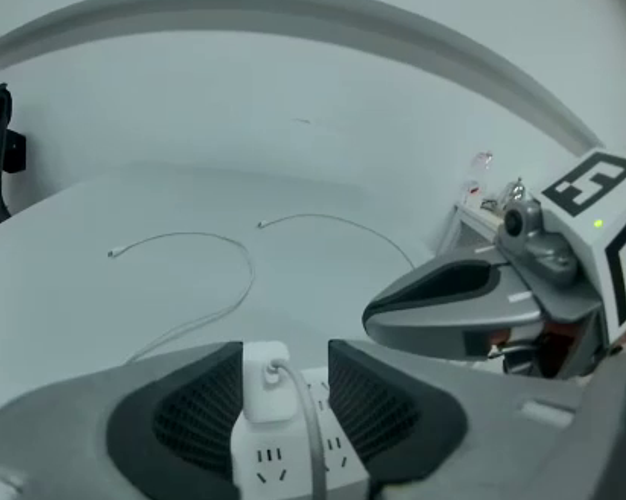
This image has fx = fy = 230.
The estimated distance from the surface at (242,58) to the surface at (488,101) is 116.4 centimetres.
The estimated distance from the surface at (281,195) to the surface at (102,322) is 58.4 centimetres.
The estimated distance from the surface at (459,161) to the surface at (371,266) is 96.5 centimetres.
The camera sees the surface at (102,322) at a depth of 19.7 centimetres.
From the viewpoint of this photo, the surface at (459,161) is 100.2 centimetres away.
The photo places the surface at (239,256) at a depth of 37.6 centimetres.
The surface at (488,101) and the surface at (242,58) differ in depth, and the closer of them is the surface at (242,58).
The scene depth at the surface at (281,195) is 70.0 centimetres.
